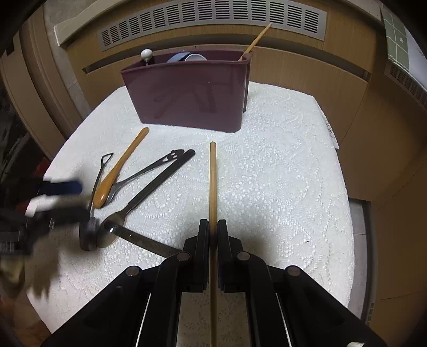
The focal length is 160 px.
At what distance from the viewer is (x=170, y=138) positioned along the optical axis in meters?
0.228

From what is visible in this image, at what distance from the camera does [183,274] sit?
0.071 meters

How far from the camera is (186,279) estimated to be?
0.225 ft

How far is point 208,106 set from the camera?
19.8 centimetres

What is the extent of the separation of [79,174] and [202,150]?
0.694 feet

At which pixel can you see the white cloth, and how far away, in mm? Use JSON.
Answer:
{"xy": [280, 166], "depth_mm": 189}

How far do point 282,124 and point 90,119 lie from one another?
1.398 ft

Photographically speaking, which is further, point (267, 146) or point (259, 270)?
point (267, 146)

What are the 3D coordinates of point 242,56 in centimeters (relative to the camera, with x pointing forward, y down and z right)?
(17.3, -16.9, 4.0)

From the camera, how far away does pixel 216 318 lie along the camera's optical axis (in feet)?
0.335

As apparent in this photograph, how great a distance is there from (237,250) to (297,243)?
82 mm

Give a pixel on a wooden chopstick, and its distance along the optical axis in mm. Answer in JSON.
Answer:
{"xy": [212, 181], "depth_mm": 170}

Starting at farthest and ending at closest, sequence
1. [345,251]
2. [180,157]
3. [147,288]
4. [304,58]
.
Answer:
[304,58]
[180,157]
[345,251]
[147,288]

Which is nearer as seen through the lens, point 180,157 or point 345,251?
point 345,251

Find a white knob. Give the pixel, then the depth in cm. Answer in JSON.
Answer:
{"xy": [146, 54], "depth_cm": 19.6}

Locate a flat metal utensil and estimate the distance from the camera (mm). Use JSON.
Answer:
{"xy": [144, 239], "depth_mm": 147}

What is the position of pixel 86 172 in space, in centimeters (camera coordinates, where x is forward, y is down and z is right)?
(20.7, -1.4, -20.4)

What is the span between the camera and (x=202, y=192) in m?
0.175

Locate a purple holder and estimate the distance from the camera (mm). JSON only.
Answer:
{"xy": [192, 90], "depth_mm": 183}

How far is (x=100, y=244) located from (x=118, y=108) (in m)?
0.303

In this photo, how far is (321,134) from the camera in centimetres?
22.1

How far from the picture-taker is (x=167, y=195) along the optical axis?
0.577 ft
